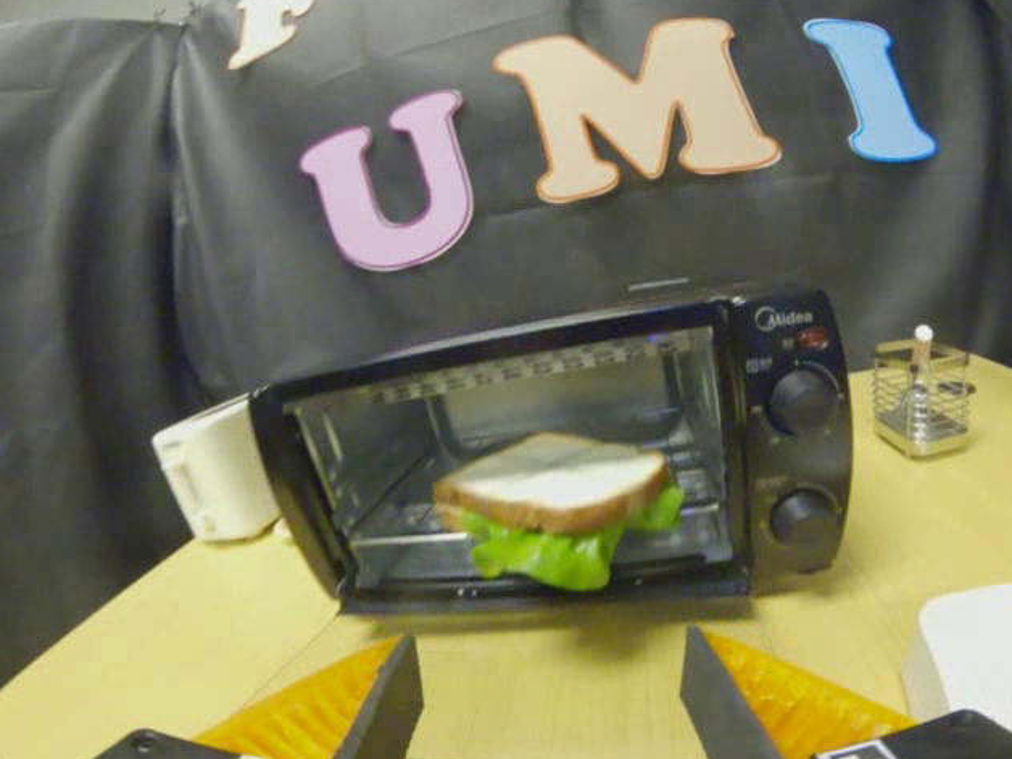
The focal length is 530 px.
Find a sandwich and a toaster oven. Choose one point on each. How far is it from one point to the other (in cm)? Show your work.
Sandwich: at (564, 492), depth ≈ 26.9 cm
Toaster oven: at (414, 414), depth ≈ 44.6 cm
Offset across the image ≈ 13.7 cm
Depth offset = 44.6 − 26.9 = 17.7 cm
Distance = √(offset across the image² + depth offset²) = √(13.7² + 17.7²) = 22.4 cm
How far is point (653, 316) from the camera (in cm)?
24.9
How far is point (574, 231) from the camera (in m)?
0.682
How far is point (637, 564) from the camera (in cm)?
30.4
